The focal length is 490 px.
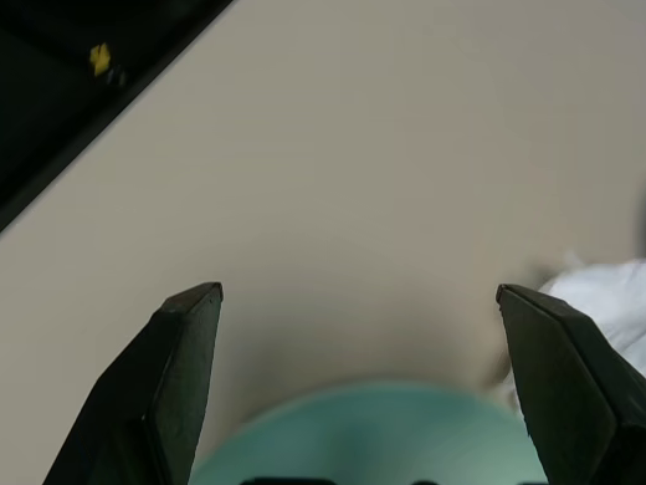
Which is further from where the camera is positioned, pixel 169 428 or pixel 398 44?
pixel 398 44

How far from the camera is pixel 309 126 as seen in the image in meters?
0.244

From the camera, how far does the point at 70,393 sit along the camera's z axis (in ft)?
0.568

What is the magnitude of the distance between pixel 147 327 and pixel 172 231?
0.121m

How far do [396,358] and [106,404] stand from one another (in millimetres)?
134

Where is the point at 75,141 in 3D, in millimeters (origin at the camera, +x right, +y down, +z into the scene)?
(-118, -48, 230)

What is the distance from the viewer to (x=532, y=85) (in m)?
0.273

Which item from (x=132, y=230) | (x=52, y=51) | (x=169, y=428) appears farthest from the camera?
(x=52, y=51)

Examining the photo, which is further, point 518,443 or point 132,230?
point 132,230

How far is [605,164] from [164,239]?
0.220 metres

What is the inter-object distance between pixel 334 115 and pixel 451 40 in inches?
3.71

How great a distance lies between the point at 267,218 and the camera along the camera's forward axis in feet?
0.709

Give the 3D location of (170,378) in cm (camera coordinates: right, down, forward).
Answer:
(-2.6, 2.3, 8.2)

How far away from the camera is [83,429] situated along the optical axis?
0.070 metres

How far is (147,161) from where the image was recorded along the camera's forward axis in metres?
0.225

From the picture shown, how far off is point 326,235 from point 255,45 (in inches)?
4.93

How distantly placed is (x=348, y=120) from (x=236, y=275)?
0.102 meters

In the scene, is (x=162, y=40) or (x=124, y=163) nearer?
(x=124, y=163)

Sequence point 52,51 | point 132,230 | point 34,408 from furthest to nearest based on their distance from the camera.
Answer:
point 52,51 > point 132,230 > point 34,408

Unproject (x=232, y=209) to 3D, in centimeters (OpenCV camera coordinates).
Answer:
(-4.0, -1.5, 21.7)

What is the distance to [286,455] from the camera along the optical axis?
17.0 cm

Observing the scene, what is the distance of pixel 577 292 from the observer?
202mm

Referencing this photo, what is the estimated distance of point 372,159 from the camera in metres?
0.238
